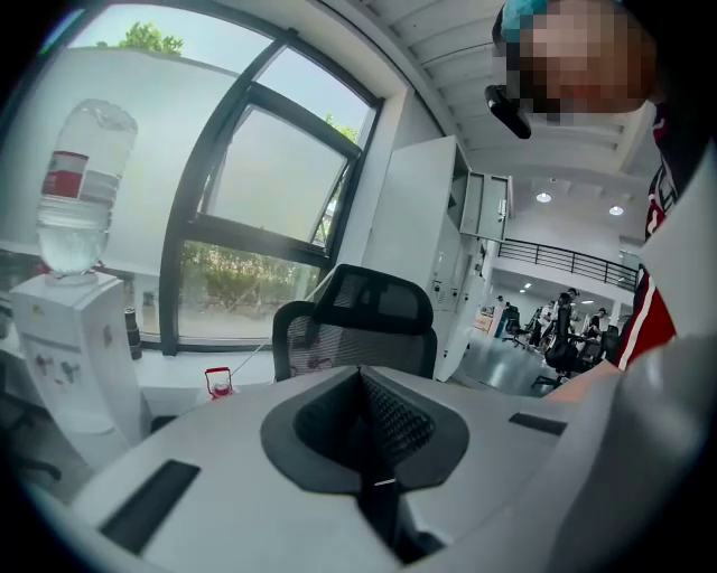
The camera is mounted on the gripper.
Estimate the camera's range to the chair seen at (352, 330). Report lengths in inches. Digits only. 18.0
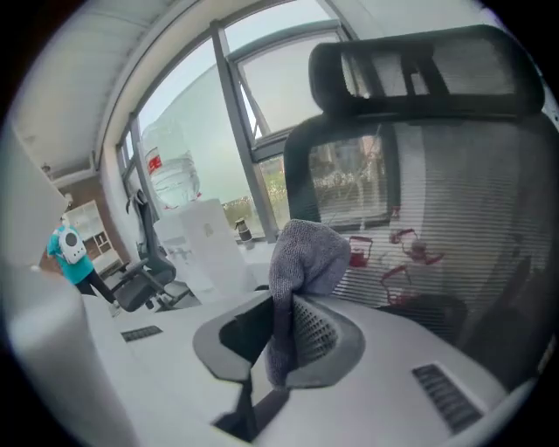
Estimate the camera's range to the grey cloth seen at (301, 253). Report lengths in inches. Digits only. 3.8
